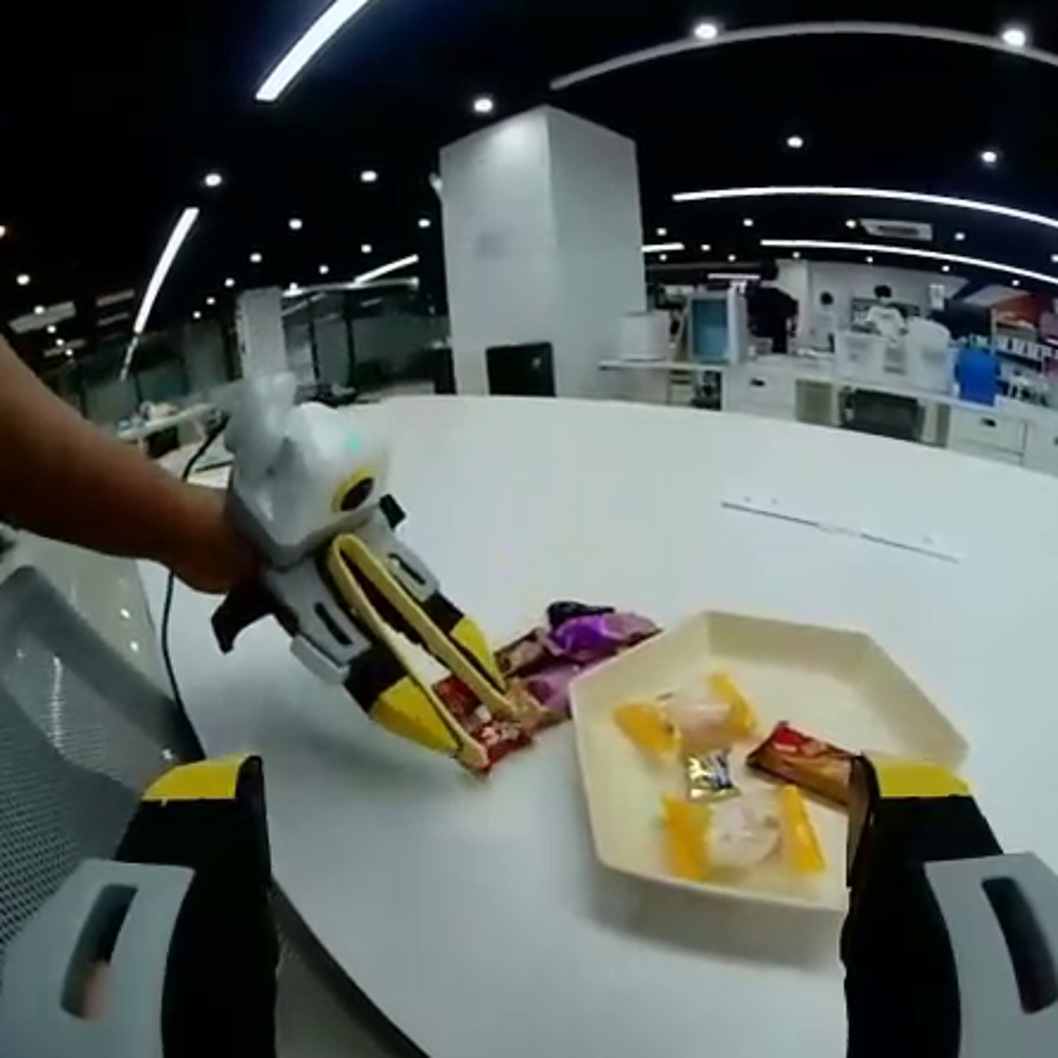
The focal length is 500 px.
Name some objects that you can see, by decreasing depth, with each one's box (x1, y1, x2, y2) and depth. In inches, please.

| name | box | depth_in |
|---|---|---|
| white pillar | [235, 288, 288, 380] | 192.6 |
| white pillar | [440, 107, 647, 397] | 101.3 |
| purple snack packet | [549, 611, 659, 666] | 13.1 |
| purple snack packet | [523, 663, 585, 728] | 11.4 |
| beige hexagonal tray | [571, 611, 965, 913] | 10.7 |
| yellow wrapped snack | [663, 787, 825, 882] | 6.8 |

